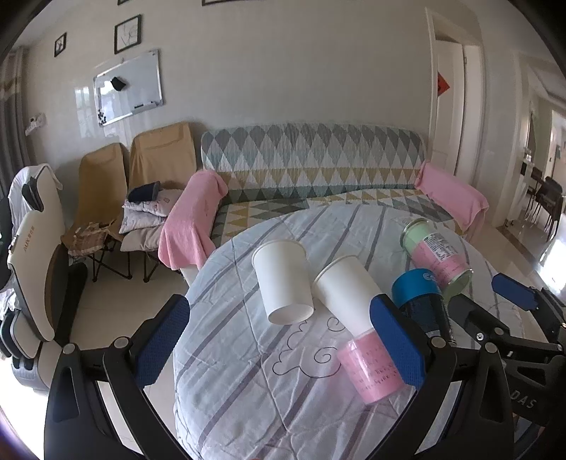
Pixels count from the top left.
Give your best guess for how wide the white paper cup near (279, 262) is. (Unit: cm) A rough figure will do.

6 cm.

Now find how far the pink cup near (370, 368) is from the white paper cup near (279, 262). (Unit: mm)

154 mm.

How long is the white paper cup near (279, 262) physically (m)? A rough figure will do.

0.10 m.

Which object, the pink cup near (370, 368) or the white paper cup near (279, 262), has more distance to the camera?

The white paper cup.

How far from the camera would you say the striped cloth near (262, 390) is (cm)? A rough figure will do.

18 cm.

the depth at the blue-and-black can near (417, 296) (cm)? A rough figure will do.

20 cm.

